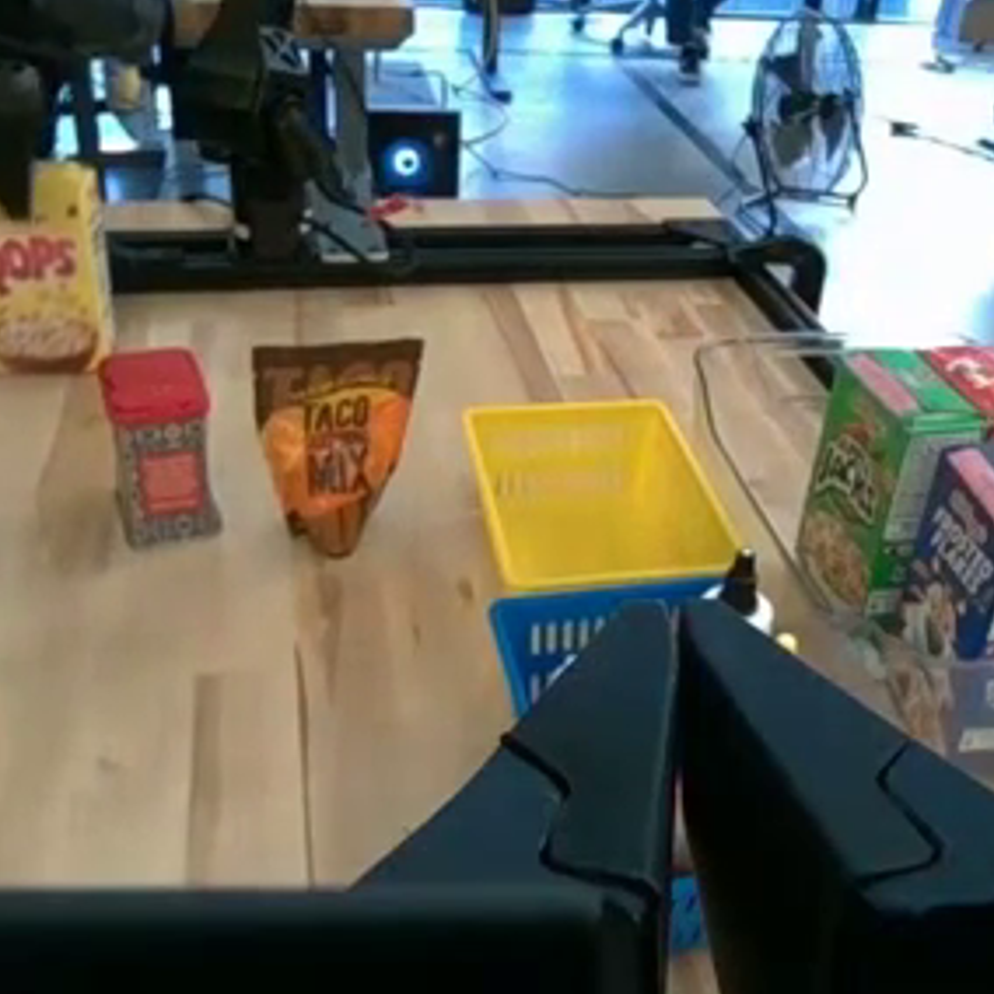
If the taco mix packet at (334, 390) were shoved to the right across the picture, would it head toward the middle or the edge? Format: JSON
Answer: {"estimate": "the middle"}
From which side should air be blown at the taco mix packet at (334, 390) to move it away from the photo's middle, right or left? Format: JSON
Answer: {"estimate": "right"}
